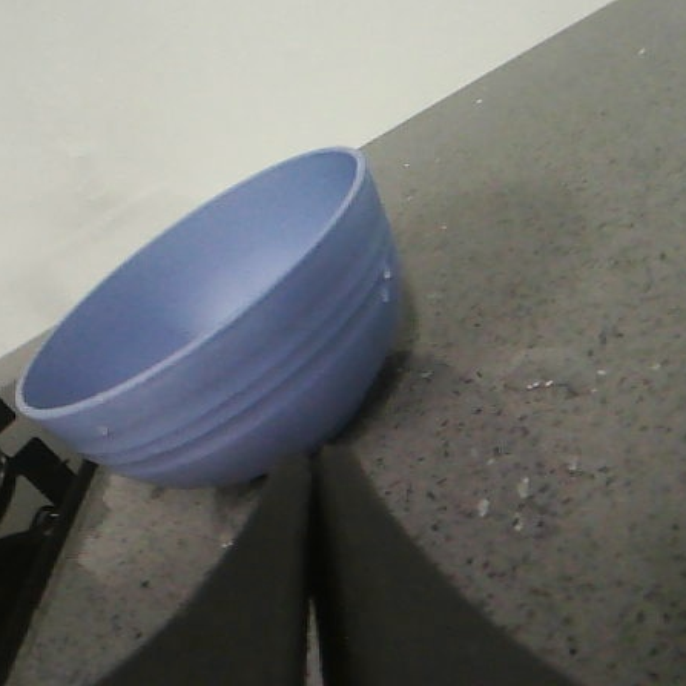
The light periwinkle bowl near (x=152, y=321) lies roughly 22.6cm from the fingertips.
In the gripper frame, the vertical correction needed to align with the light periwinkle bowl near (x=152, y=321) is 5.3cm down.
